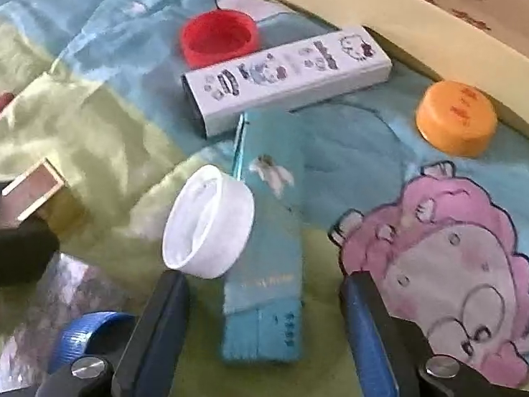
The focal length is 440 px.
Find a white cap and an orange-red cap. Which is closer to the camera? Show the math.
White cap: pixel (212, 215), depth ≈ 11.6 cm
Orange-red cap: pixel (455, 114), depth ≈ 14.7 cm
Comparison: 11.6 < 14.7
Closer: white cap
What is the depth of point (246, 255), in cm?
11.9
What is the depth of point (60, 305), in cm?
12.0
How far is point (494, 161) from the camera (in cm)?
15.0
